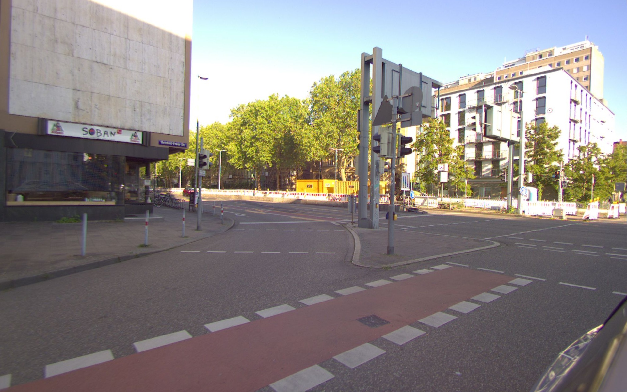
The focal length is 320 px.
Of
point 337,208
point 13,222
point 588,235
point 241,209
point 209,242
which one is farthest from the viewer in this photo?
point 337,208

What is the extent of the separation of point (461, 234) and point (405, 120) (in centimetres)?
583

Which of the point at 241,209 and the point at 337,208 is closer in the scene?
the point at 241,209

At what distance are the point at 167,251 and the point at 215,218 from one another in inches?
300

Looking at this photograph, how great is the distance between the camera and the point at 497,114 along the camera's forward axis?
20117 mm

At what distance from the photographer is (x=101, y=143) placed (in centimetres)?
1243

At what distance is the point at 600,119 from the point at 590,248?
6595 centimetres

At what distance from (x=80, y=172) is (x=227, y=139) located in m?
65.2

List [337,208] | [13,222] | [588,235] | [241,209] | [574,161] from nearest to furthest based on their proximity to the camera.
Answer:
[13,222], [588,235], [241,209], [337,208], [574,161]

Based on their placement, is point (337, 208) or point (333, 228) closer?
point (333, 228)

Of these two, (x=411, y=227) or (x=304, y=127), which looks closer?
(x=411, y=227)

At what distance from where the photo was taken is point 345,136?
49.9 m

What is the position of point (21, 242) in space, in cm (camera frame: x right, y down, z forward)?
(-710, 120, 800)

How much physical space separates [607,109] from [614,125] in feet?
24.0

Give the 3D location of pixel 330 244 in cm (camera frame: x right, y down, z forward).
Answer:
(62, 146, 947)

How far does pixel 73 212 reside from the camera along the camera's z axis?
1199 cm

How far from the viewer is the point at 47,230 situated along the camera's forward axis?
10.0m

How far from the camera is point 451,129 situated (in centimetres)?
4501

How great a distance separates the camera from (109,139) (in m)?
12.5

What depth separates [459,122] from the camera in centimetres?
5434

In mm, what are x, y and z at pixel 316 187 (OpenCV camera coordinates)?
(918, -673, 42236)

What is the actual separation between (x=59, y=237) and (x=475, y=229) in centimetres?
1443

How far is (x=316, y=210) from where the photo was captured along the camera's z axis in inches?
941
